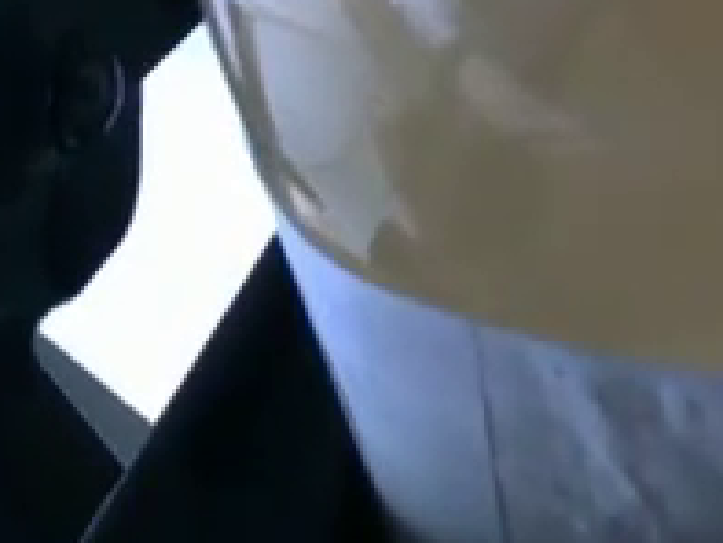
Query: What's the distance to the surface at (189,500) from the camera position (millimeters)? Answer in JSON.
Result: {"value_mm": 85}
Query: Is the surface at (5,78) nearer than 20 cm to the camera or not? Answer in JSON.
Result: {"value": true}
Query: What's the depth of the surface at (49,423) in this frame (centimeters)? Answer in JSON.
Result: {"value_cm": 19.9}
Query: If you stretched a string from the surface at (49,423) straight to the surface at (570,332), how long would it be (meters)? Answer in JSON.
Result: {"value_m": 0.151}
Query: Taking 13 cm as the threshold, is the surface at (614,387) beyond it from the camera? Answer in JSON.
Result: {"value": false}
